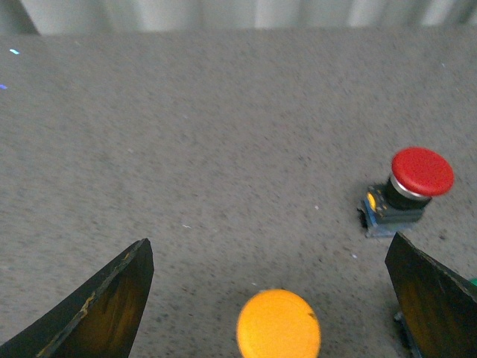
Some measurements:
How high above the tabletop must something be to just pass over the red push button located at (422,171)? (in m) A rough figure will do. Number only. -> 0.07
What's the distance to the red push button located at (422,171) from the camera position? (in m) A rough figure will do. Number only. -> 0.19
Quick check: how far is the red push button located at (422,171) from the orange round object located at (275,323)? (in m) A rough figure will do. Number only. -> 0.14
